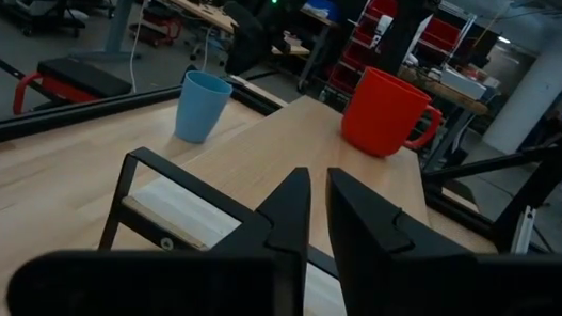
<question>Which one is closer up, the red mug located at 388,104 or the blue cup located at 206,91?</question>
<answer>The red mug</answer>
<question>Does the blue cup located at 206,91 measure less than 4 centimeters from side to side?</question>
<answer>No</answer>
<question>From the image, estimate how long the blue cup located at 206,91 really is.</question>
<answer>12.1 centimeters</answer>
